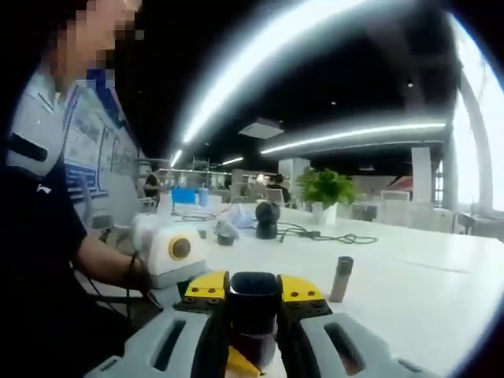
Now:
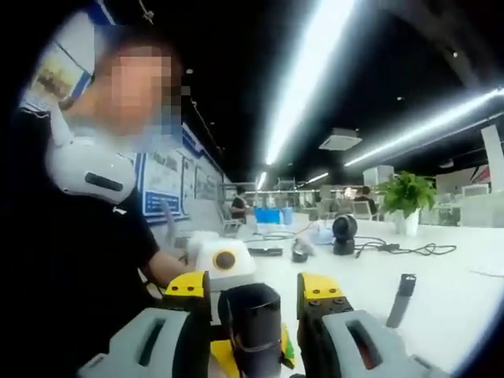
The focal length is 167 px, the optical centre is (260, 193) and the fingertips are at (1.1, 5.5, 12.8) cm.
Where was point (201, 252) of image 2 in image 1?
[156, 239]
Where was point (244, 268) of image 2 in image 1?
[199, 255]
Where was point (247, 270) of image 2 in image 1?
[202, 259]
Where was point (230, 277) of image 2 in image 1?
[187, 269]
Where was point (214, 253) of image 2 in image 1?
[170, 241]
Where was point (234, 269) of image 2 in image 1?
[190, 257]
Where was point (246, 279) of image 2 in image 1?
[199, 267]
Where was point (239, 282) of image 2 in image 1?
[193, 271]
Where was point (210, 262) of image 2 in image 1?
[166, 251]
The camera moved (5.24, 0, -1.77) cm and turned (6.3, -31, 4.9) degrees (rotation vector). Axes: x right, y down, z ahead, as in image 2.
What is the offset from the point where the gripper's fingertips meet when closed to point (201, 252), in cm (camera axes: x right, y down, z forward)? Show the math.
Match in image 1: (156, 239)
Lens distortion: too large to triangulate
Depth ≈ 17.4 cm
Right of the camera ≈ -6.6 cm
Down from the camera ≈ 6.7 cm
From the fingertips = (right, down, depth) - fingertips = (-6.6, 6.7, 17.4) - (1.1, 5.5, 12.8) = (-7.7, 1.2, 4.6) cm
Is that point where the fingertips would close? no
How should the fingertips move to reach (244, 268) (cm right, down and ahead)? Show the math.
Match in image 1: (199, 255)
Lens distortion: too large to triangulate
Depth ≈ 19.0 cm
Right of the camera ≈ -1.9 cm
Down from the camera ≈ 9.2 cm
From the fingertips = (right, down, depth) - fingertips = (-1.9, 9.2, 19.0) - (1.1, 5.5, 12.8) = (-3.0, 3.7, 6.2) cm
Is that point where the fingertips would close? no
